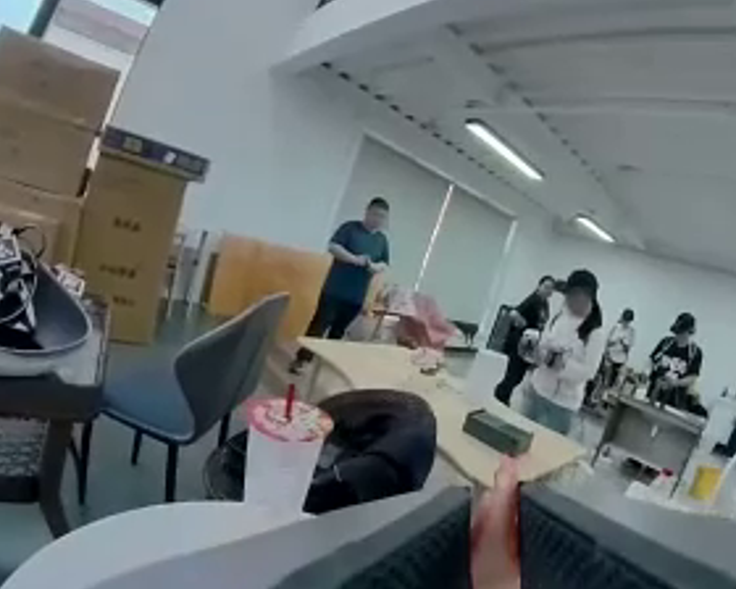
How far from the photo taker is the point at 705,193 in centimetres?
276.3

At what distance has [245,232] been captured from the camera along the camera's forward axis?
400.3 centimetres

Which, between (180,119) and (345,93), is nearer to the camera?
(180,119)

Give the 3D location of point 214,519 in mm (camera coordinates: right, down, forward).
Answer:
(-200, 272, 464)

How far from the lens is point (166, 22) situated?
307.6cm

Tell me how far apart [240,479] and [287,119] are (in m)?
3.71

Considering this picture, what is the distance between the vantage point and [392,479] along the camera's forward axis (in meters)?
0.74

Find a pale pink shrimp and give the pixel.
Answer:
(492, 585)

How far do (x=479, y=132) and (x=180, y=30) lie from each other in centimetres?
281.6

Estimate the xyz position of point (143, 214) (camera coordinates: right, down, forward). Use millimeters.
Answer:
(-1372, -465, 2363)

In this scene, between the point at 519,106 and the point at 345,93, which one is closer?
the point at 519,106

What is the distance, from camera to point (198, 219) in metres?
3.74

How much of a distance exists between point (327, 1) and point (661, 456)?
521.6 centimetres

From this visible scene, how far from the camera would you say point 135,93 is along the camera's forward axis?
3162 millimetres

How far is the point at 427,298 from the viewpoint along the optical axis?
514.3 centimetres

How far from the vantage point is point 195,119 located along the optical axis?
347.6 cm

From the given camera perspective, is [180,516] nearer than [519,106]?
Yes

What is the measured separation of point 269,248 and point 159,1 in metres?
2.52
